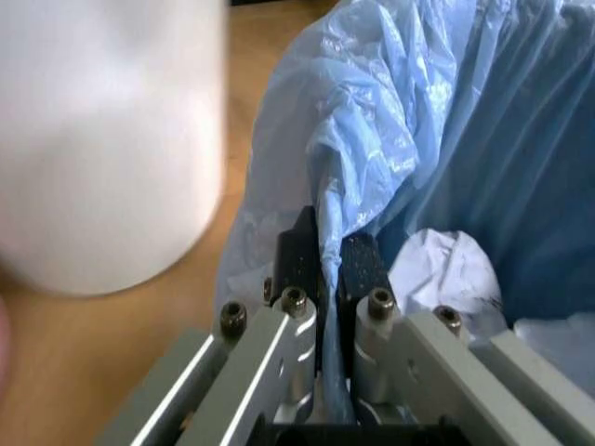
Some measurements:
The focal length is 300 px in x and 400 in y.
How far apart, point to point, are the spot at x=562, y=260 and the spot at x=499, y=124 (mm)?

roughly 78 millimeters

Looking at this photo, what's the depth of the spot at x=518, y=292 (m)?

Somewhere near 0.208 meters.

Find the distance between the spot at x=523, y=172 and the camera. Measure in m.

The depth is 0.185 meters.

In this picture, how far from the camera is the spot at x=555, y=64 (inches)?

Looks like 5.9 inches.

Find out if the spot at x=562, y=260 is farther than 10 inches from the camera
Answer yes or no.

No.

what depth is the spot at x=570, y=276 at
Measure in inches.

The camera is 7.3 inches from the spot at x=570, y=276.

